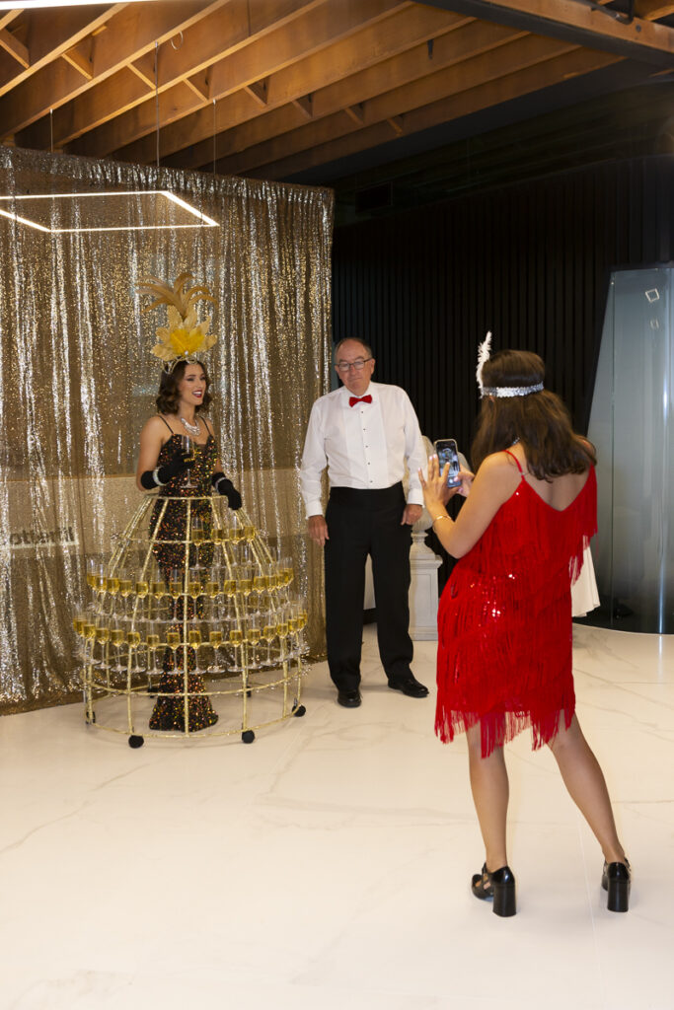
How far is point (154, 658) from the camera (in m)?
3.881
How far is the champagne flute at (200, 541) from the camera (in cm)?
401.6
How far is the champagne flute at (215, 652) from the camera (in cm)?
388.7
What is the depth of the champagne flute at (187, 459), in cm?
413.3
